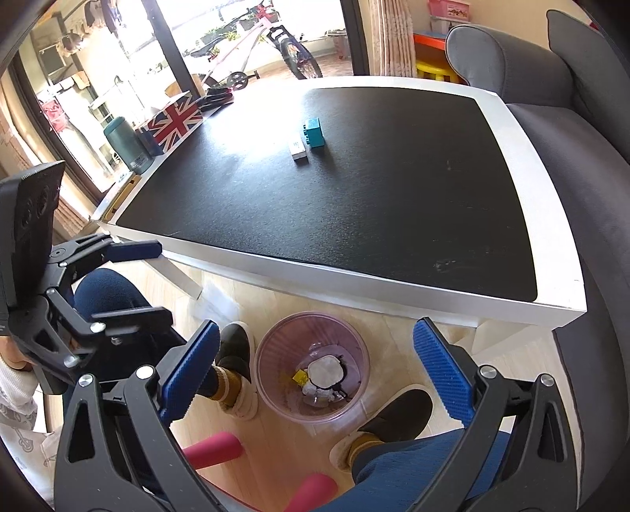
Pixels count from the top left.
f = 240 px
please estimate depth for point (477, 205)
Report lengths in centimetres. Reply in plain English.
It's 21.1 centimeters away.
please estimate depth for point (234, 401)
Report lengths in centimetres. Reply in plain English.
It's 48.6 centimeters away.
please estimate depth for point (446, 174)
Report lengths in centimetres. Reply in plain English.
It's 24.2 centimeters away.
